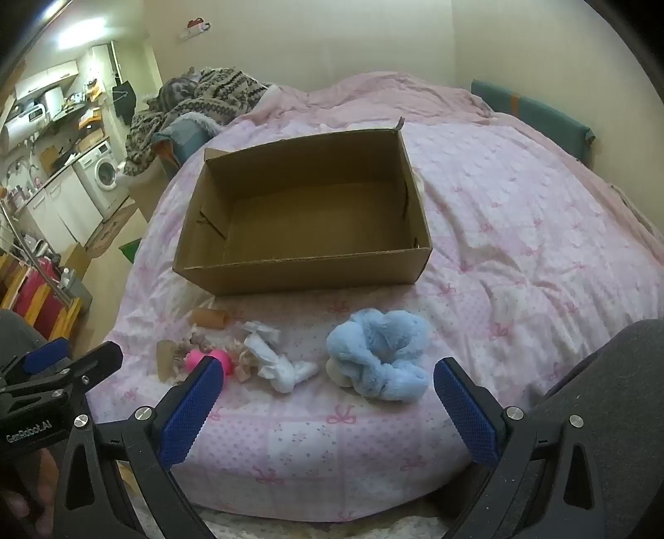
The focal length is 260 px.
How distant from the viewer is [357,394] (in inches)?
8.47

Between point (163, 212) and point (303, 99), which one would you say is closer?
point (163, 212)

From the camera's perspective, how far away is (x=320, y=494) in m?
0.17

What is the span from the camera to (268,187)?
1.266 ft

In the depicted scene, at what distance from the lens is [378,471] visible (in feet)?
0.58

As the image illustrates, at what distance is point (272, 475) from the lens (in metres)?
0.17

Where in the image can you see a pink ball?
[195, 360]

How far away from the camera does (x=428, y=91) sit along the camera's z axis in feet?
3.33

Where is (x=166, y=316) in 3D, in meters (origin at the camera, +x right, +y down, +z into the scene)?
(-0.234, 0.041, 0.309)

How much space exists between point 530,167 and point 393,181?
0.54m

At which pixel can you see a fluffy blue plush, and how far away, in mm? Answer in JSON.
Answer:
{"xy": [378, 359], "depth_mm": 205}

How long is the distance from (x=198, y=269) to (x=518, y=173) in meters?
0.73

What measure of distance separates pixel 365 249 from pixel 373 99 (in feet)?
4.22

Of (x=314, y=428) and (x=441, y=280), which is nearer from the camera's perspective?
(x=314, y=428)

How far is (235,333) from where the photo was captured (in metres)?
0.29

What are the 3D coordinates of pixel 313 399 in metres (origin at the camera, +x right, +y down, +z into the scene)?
(-0.015, 0.104, 0.220)

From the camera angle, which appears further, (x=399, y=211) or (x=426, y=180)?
(x=426, y=180)

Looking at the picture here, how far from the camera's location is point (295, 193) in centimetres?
39.2

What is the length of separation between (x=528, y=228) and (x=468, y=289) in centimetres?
20.4
